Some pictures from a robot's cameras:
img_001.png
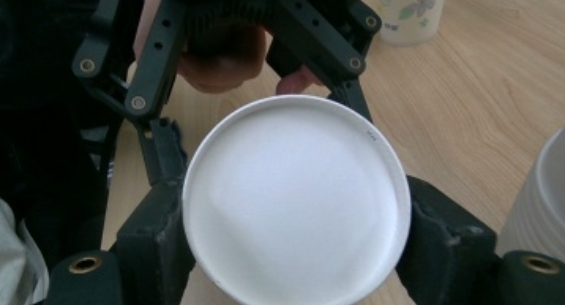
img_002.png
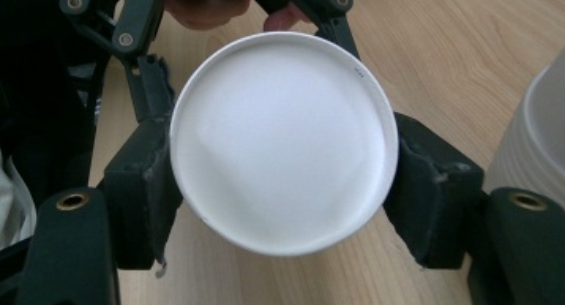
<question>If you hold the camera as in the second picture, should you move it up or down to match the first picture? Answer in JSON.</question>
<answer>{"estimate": "up"}</answer>
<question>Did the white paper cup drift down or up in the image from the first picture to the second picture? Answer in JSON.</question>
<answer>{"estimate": "up"}</answer>
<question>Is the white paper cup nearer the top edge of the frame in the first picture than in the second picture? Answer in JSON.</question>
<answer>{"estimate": "no"}</answer>
